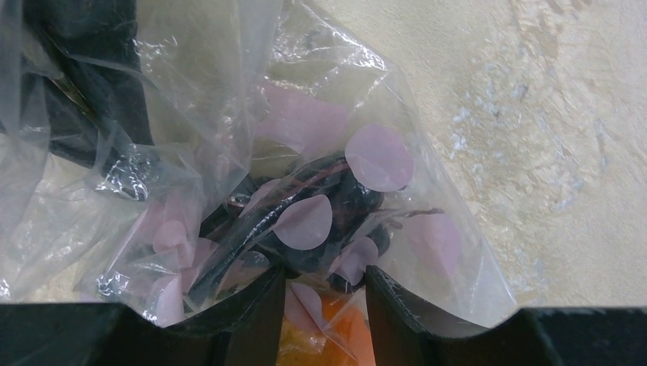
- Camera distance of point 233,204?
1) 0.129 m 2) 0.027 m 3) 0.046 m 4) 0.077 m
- 1)
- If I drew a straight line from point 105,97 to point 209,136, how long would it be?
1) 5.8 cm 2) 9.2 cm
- 1)
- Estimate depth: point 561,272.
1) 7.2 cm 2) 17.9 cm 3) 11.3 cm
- 2)
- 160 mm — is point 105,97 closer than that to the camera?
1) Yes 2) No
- 1)
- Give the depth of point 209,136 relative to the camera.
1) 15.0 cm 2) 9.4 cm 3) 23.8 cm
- 1)
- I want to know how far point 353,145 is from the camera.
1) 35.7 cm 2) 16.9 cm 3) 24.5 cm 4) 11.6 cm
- 4)
